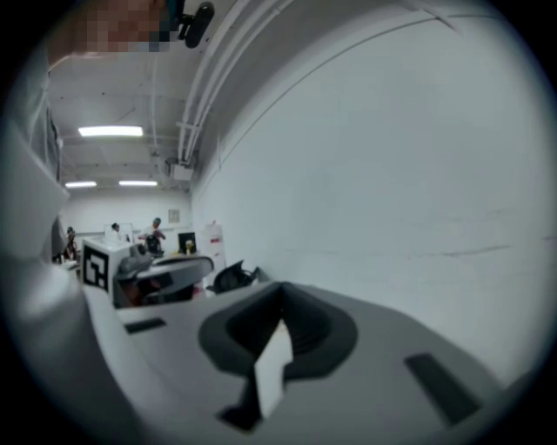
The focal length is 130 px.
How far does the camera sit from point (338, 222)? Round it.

54 centimeters

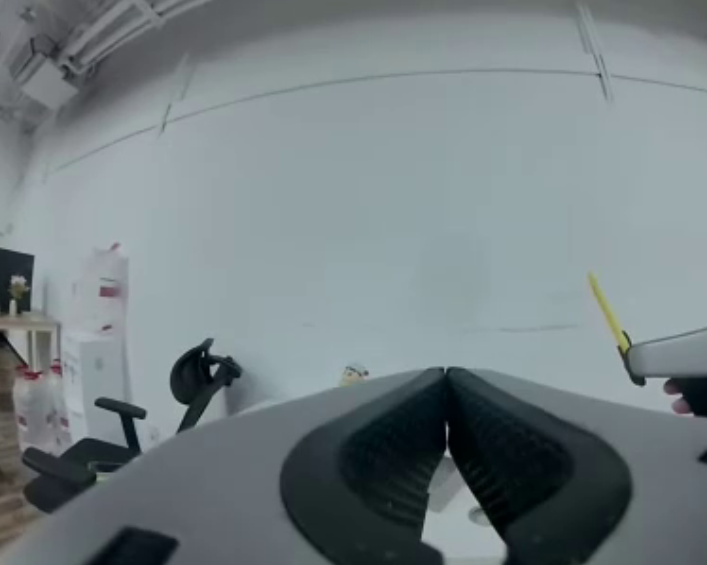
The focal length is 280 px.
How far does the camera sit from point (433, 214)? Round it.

97 centimeters

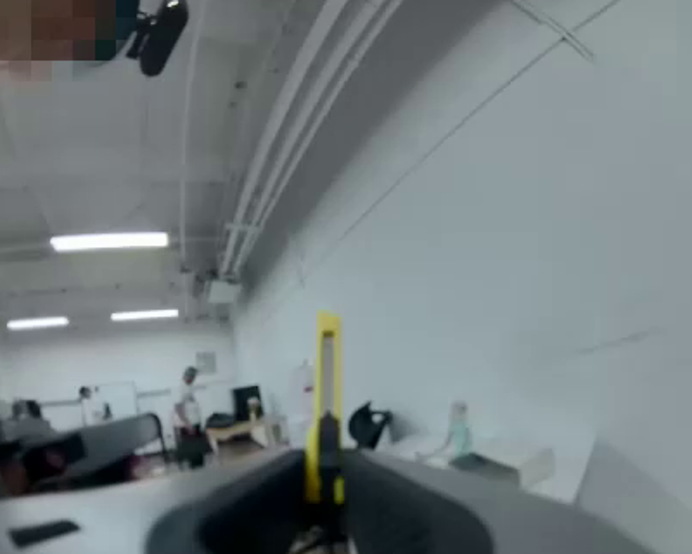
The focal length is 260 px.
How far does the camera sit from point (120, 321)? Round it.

454 centimeters

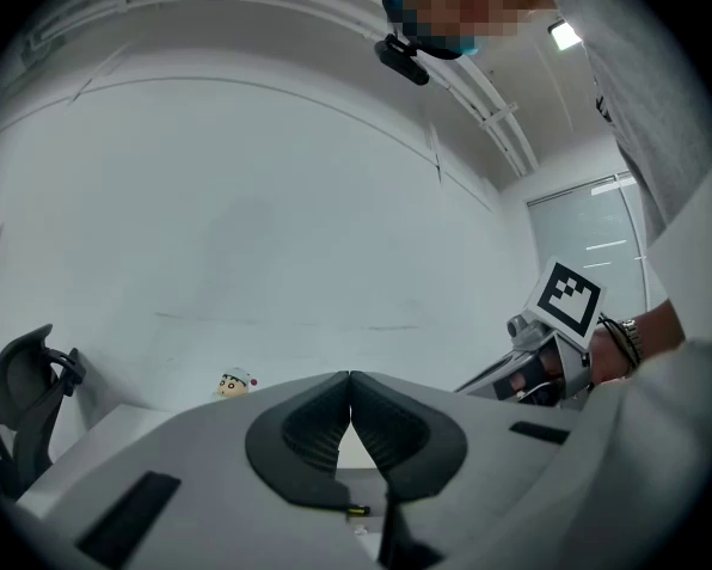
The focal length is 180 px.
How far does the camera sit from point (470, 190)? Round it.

132 centimeters

